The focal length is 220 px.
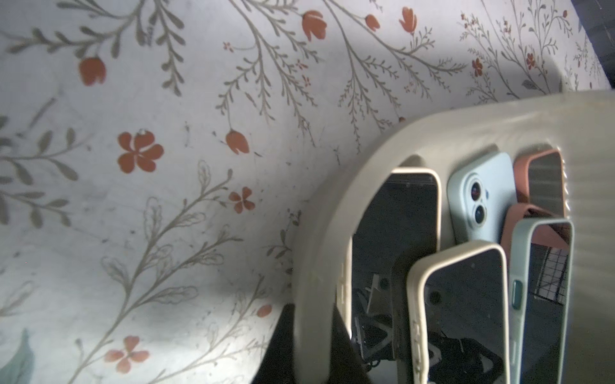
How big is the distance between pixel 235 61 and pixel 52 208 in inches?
3.57

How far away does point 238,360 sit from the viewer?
4.21 inches

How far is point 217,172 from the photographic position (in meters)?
0.101

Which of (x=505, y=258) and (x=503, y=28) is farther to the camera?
(x=503, y=28)

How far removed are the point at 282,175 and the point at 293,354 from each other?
73mm

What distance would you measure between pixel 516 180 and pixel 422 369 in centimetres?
15.9

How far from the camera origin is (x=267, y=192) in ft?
0.365

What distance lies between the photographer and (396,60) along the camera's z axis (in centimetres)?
14.3

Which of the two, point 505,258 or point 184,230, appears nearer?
point 184,230

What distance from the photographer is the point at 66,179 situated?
0.080 meters

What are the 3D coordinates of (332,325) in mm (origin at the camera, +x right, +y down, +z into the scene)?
(9, 44, 75)

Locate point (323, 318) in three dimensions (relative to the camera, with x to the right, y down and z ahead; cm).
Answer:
(0.6, 4.0, 7.1)

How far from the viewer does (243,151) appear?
10.6 cm

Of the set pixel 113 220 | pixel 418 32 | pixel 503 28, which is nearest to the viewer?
pixel 113 220

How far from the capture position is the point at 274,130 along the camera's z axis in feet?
0.366

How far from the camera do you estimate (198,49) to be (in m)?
0.096

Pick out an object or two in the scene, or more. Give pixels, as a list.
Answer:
- storage box (332, 199)

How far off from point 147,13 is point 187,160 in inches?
2.25
